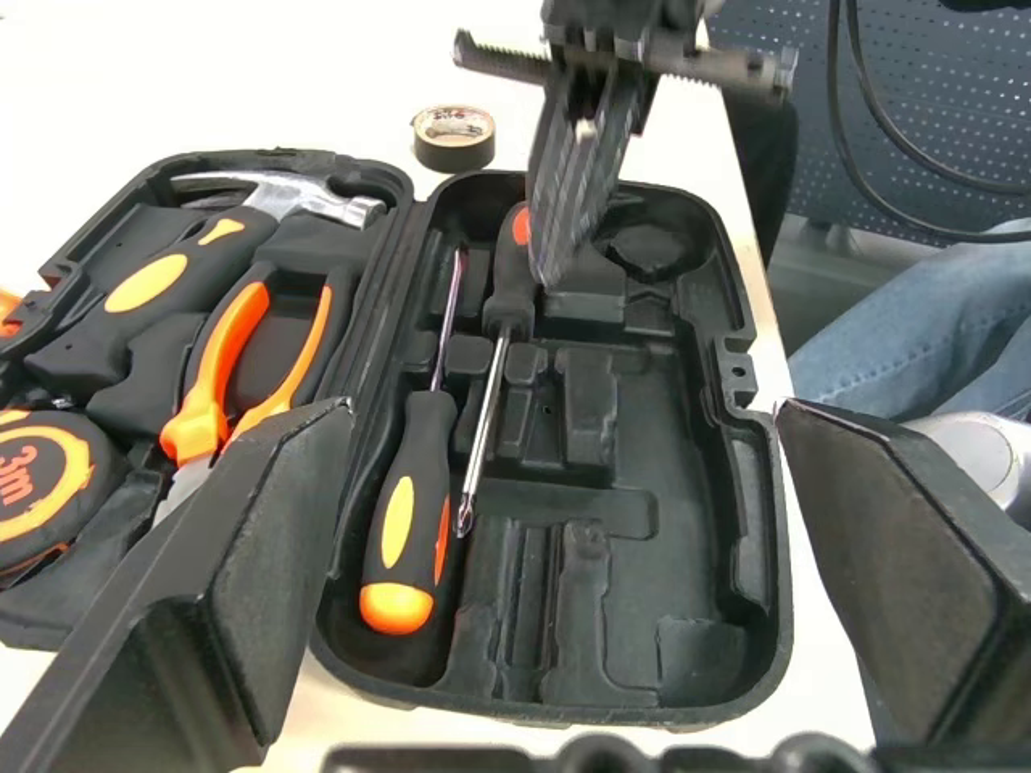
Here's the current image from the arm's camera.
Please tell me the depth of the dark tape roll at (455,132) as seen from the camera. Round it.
38 centimetres
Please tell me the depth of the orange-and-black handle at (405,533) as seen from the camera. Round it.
19 centimetres
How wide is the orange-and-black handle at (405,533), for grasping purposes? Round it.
2 centimetres
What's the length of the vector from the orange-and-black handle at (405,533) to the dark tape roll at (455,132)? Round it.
27 centimetres
